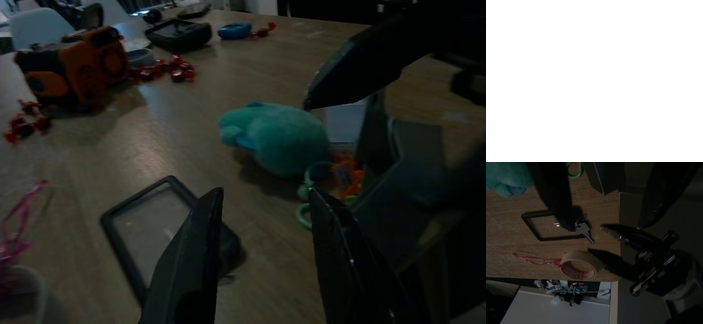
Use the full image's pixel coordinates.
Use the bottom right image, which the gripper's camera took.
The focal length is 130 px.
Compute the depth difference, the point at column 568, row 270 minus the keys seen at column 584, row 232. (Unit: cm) 9.5 cm.
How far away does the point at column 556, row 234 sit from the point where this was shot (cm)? 26.5 cm.
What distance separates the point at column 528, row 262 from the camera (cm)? 35.7 cm.
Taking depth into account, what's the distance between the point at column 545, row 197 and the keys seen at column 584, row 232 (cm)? 17.7 cm.
